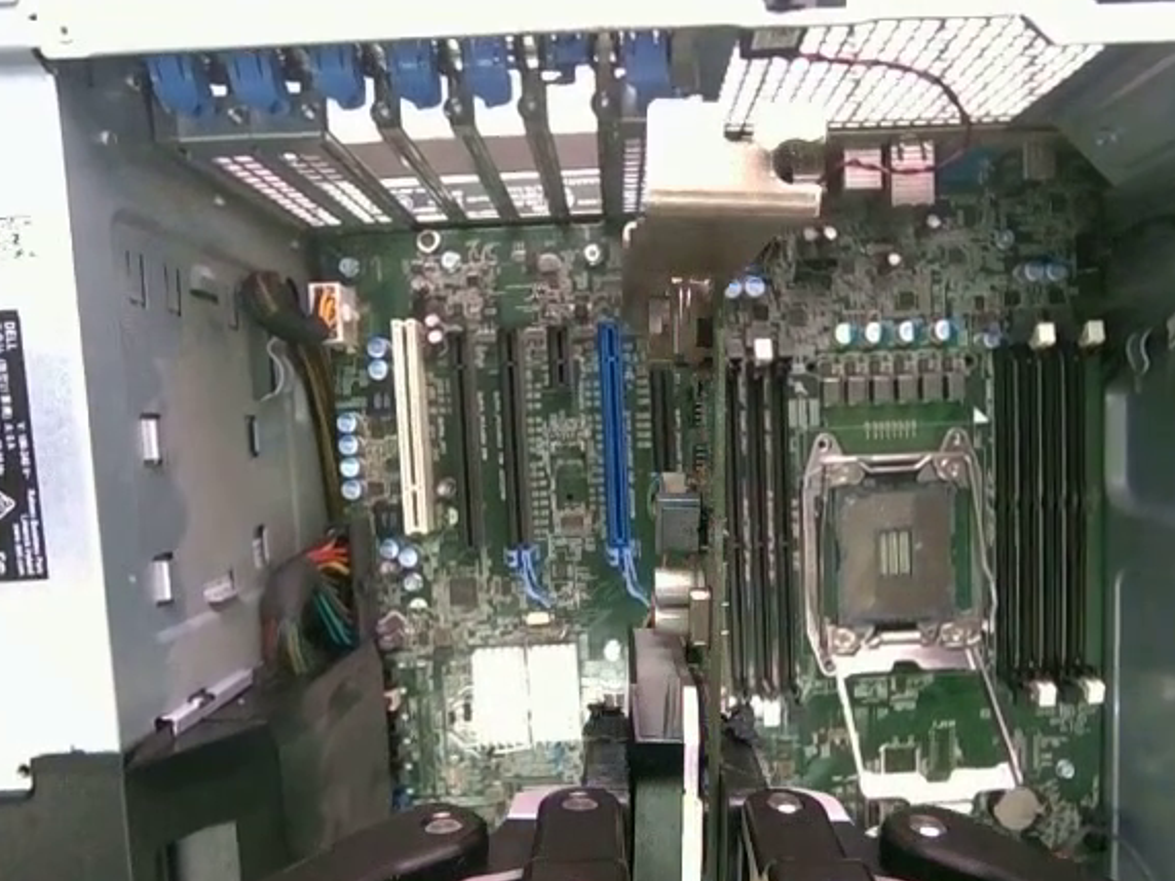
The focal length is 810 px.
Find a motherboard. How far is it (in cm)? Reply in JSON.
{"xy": [857, 469], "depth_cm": 33.8}
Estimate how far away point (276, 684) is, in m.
0.259
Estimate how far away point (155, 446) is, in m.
0.217
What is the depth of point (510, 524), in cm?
33.6
